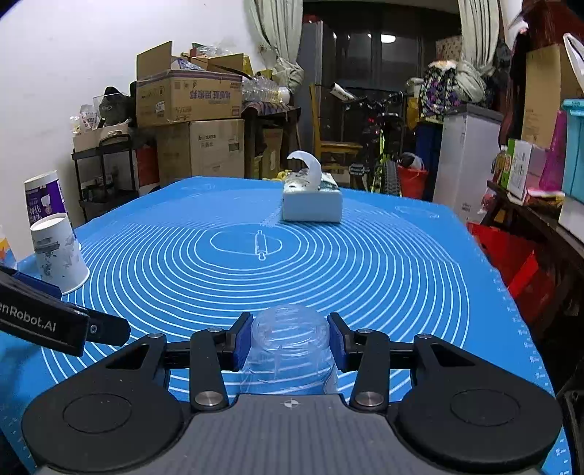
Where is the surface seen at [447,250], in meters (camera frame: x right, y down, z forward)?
(0.219, -0.010, 0.339)

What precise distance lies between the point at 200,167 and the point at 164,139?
0.230 metres

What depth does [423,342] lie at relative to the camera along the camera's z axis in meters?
0.083

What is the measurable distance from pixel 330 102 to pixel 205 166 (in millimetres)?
1996

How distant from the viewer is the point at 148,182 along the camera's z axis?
1.145m

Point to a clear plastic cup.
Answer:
[290,351]

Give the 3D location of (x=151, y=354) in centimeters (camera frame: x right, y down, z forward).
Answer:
(-4.4, 3.0, 7.4)

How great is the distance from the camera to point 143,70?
0.828 meters

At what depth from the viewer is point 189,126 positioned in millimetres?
959

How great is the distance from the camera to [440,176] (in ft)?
5.286

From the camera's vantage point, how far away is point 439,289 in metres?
0.255

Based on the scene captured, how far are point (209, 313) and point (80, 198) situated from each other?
1.336 meters

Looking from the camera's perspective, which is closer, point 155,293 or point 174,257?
point 155,293

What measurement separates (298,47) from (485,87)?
1396mm

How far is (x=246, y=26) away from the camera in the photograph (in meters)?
1.586

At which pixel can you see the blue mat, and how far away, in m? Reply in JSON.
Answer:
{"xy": [365, 263], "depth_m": 0.302}

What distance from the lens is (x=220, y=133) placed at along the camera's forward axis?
113.1 cm

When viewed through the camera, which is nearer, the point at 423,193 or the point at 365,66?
the point at 423,193

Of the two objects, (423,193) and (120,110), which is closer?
(120,110)
